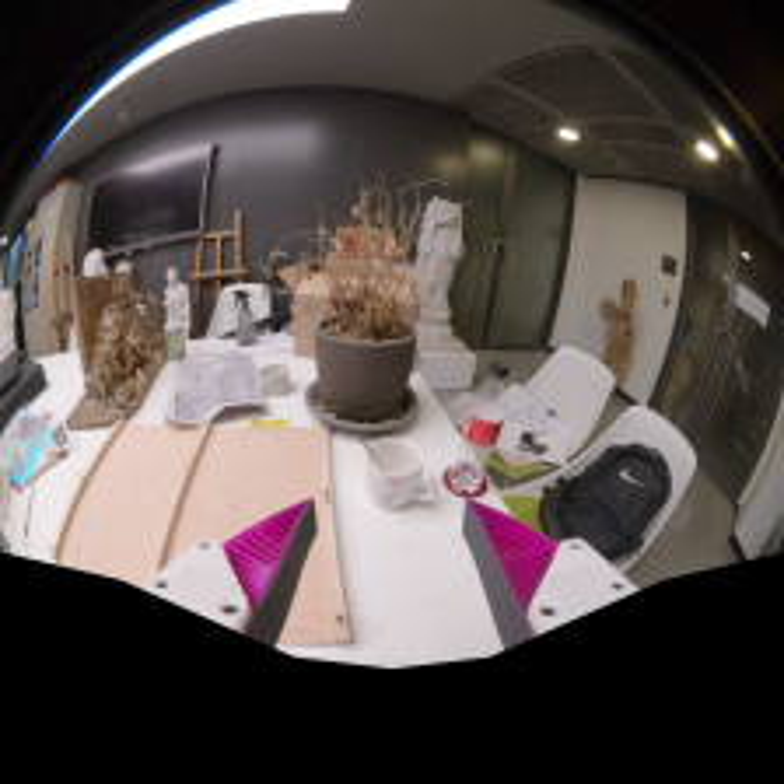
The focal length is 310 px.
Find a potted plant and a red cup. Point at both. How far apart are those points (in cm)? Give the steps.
Potted plant: at (365, 344), depth ~ 56.8 cm
Red cup: at (484, 432), depth ~ 45.3 cm
Offset across the image ~ 24.4 cm
Depth offset = 56.8 - 45.3 = 11.5 cm
Distance = sqrt(offset across the image**2 + depth offset**2) = sqrt(24.4**2 + 11.5**2) = 27.0 cm
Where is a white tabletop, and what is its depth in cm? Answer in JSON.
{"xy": [404, 579], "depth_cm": 36.4}
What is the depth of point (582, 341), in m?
3.368
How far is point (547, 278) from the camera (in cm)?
336.9
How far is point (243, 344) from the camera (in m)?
1.025
